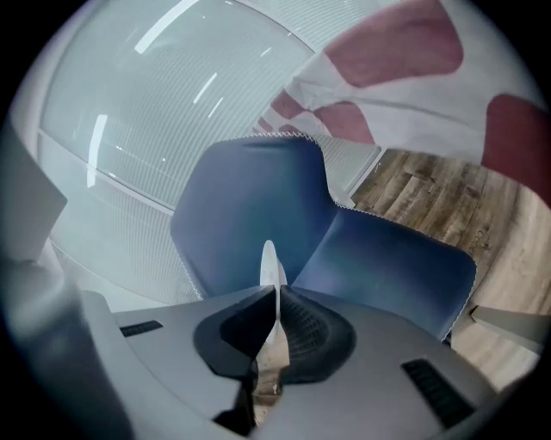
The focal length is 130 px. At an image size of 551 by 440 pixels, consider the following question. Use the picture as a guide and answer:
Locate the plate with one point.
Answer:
(269,263)

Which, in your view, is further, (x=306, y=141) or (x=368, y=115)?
(x=306, y=141)

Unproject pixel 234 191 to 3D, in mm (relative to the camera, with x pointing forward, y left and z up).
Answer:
(272, 96, 67)

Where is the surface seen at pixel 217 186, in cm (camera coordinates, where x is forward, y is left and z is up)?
(26.6, 13.4, 7.9)

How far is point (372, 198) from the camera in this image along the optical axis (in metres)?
0.755

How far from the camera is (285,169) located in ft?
0.873

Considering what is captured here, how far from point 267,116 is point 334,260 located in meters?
0.414

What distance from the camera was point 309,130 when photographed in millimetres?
211

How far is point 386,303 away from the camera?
0.201m

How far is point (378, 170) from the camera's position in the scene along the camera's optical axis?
77.7 cm

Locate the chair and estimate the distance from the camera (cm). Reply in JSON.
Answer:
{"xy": [388, 257], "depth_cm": 24.1}

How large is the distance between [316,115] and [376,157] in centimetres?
99.0

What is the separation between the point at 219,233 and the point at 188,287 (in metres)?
1.052

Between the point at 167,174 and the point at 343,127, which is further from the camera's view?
the point at 167,174

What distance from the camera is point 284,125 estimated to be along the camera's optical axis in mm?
253

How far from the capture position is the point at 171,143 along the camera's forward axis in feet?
1.483

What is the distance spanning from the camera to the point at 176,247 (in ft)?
0.929

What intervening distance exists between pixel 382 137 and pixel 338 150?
75.6 cm

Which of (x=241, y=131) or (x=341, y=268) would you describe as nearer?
(x=341, y=268)
